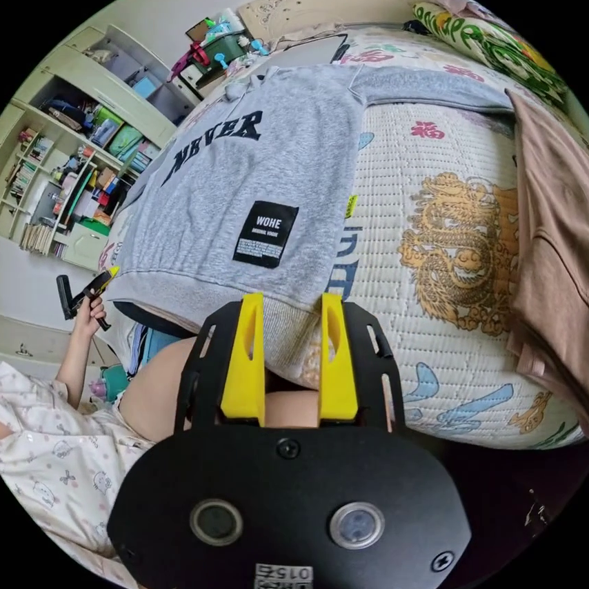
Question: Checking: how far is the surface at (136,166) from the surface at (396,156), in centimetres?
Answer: I'd say 360.7 cm.

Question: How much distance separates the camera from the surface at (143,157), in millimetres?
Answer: Somewhere near 2070 mm.

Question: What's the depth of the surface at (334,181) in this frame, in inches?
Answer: 10.1 in from the camera.

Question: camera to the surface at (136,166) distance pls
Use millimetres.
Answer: Somewhere near 2033 mm.

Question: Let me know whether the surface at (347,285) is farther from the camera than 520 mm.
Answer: no

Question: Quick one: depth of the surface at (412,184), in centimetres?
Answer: 22.5 cm from the camera.

